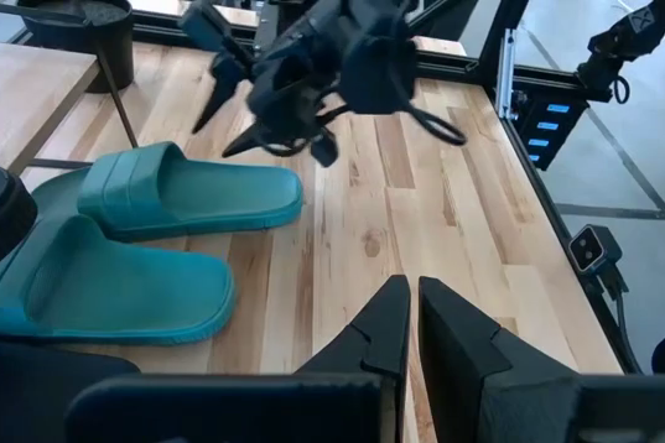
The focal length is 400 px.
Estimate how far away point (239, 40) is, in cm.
70.3
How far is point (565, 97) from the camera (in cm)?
82.5
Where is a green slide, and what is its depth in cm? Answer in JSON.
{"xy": [152, 193], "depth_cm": 38.8}
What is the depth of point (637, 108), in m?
2.65
